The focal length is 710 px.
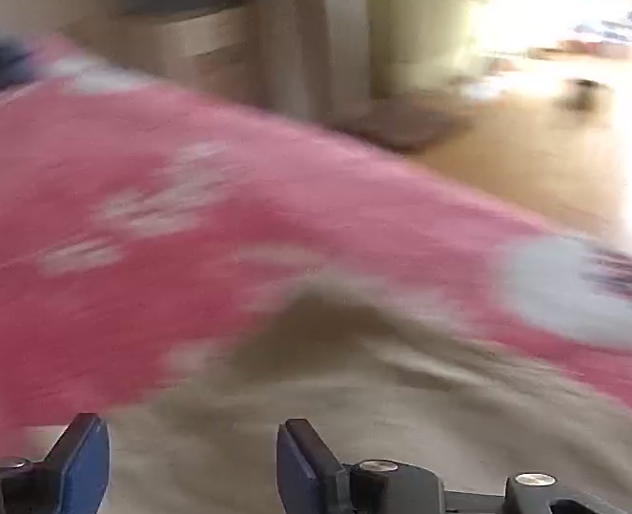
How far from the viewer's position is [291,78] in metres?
1.746

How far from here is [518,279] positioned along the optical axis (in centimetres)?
29.4

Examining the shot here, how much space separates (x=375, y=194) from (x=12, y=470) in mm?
279

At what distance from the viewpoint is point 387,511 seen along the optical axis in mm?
88

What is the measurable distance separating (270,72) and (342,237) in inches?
59.19

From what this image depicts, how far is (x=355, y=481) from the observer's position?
0.102m

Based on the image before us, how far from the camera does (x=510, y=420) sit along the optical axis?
0.735 feet

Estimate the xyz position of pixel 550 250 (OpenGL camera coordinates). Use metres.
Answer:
(0.106, 0.003, -0.309)

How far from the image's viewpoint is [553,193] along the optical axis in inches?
49.26

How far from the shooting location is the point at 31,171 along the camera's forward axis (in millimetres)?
403

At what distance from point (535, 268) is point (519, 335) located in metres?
0.047

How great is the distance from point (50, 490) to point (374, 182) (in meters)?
0.289

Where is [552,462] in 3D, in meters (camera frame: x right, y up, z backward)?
(0.076, -0.063, -0.210)

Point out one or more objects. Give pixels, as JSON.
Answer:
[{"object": "beige garment", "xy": [361, 449]}, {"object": "pink flowered bedspread", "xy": [18, 211]}]

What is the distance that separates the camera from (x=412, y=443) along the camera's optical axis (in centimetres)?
22.0

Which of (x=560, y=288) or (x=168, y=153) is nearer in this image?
(x=560, y=288)
